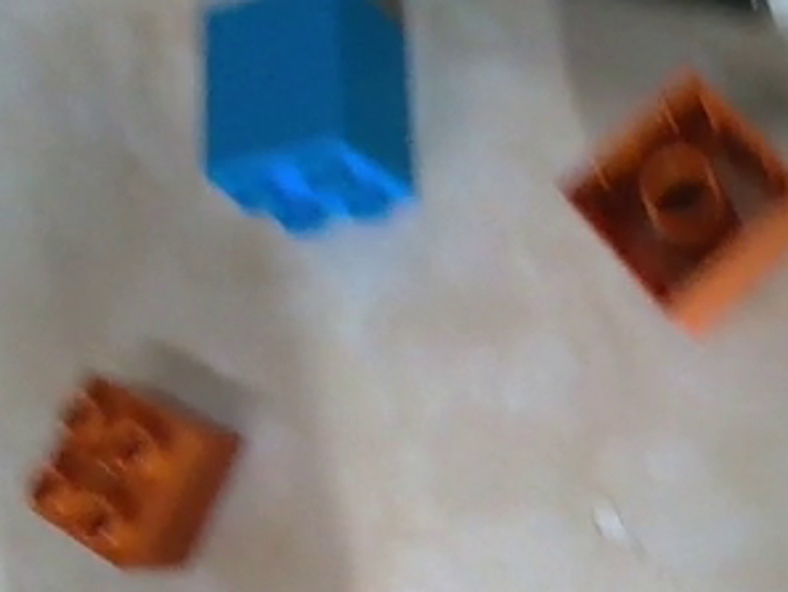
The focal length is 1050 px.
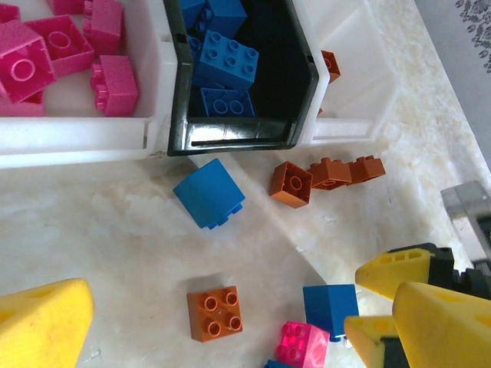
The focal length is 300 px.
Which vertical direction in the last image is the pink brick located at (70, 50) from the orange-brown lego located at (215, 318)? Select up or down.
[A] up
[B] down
[A] up
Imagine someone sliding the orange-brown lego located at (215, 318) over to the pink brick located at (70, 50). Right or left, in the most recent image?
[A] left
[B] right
[A] left
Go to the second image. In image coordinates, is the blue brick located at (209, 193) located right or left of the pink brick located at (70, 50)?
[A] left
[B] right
[B] right
